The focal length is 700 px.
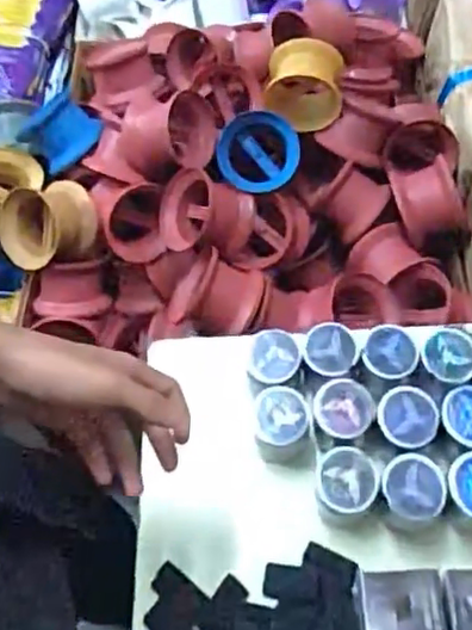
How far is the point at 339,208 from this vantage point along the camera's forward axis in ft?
3.132

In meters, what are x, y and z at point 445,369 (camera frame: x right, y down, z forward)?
(0.204, 0.046, 0.703)

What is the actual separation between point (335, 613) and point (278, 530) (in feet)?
0.270

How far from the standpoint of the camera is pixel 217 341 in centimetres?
79.9

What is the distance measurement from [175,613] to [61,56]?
930mm

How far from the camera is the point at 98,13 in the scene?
1245 millimetres

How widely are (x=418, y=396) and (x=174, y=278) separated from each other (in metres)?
0.408

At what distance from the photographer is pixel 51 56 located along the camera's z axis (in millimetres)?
1181

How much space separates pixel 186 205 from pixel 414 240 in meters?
0.313

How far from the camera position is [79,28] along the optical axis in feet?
4.155

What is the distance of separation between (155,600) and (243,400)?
0.193 m

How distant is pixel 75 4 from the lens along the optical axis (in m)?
1.243

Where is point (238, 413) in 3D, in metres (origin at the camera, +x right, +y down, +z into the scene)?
(0.004, 0.092, 0.764)

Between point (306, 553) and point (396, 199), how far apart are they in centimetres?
46.8

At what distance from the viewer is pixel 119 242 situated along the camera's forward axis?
3.171 feet

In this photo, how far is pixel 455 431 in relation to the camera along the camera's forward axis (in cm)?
67.9

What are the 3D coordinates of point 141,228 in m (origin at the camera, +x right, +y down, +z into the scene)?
(-0.133, -0.127, 0.977)

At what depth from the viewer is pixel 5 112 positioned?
102.3cm
